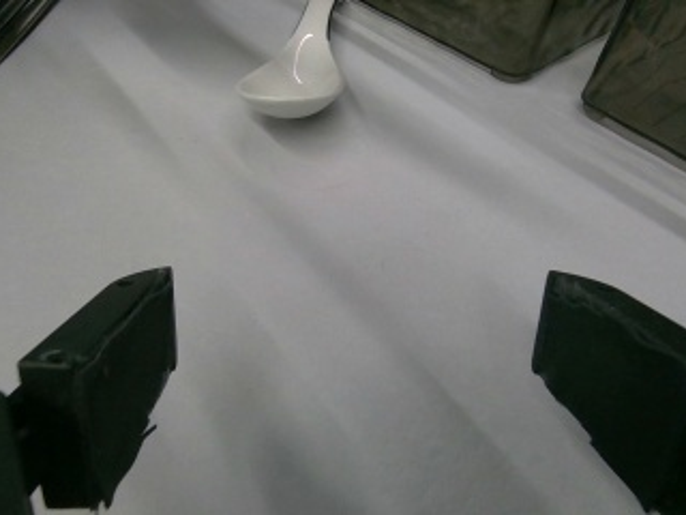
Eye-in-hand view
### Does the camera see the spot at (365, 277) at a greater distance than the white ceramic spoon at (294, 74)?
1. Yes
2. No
2

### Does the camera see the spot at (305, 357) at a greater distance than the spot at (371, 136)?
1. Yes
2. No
2

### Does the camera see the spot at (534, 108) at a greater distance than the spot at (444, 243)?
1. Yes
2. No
1

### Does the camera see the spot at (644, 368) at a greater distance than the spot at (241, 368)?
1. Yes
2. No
2

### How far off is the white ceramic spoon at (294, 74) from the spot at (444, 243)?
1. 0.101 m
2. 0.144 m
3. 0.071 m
1

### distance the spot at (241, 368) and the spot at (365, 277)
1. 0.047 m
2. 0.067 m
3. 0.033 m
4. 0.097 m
1

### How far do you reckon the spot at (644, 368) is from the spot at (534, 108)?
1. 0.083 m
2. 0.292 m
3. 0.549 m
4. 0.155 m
4

